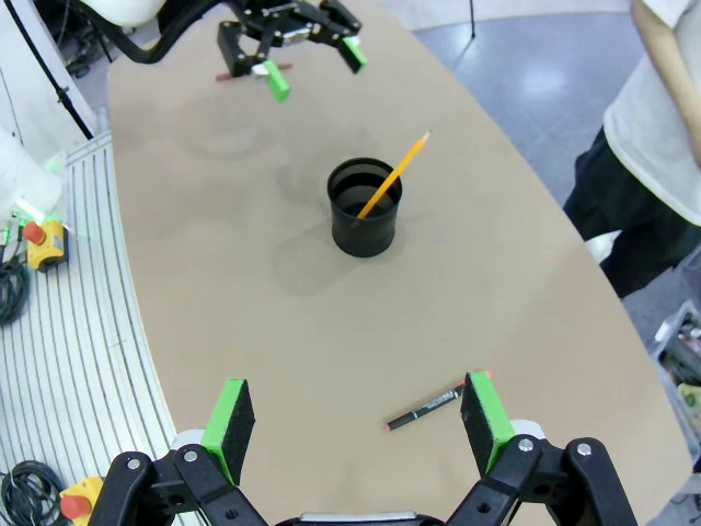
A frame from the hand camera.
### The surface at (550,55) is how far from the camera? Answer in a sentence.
The surface at (550,55) is at a depth of 208.8 centimeters.

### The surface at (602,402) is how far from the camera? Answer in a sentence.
The surface at (602,402) is at a depth of 42.2 centimeters.

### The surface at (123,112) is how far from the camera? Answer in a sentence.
The surface at (123,112) is at a depth of 62.3 centimeters.

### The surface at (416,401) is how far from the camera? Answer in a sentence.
The surface at (416,401) is at a depth of 43.6 centimeters.

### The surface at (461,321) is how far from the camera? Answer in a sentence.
The surface at (461,321) is at a depth of 47.0 centimeters.

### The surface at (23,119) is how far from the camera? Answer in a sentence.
The surface at (23,119) is at a depth of 127.6 centimeters.

